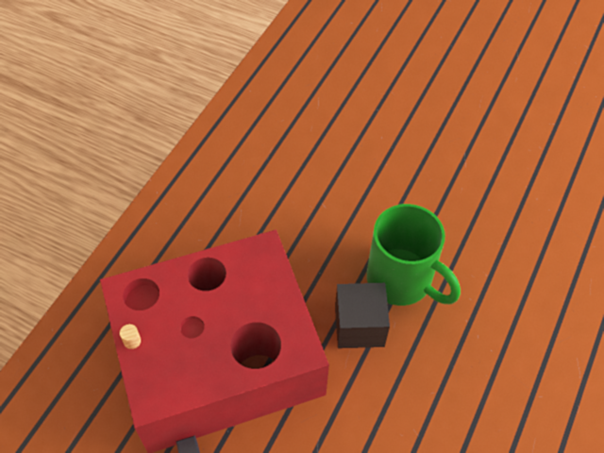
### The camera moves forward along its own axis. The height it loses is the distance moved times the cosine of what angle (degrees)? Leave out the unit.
33

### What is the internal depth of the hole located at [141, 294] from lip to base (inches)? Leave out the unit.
0.5

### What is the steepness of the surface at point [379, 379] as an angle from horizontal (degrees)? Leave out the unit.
0

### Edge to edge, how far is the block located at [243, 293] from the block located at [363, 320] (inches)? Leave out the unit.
1.1

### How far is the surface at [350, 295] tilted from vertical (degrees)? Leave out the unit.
90

